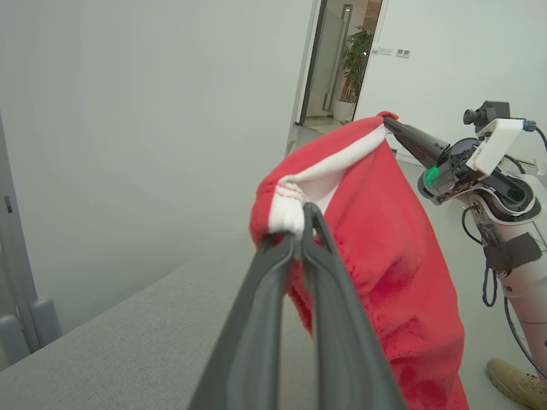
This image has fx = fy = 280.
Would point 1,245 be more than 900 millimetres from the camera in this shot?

No

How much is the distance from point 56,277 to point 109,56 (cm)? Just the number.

52.1

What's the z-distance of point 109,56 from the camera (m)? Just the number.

0.589

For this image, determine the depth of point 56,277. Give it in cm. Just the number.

67.2

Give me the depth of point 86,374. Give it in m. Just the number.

0.387

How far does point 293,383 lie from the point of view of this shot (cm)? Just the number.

41.6

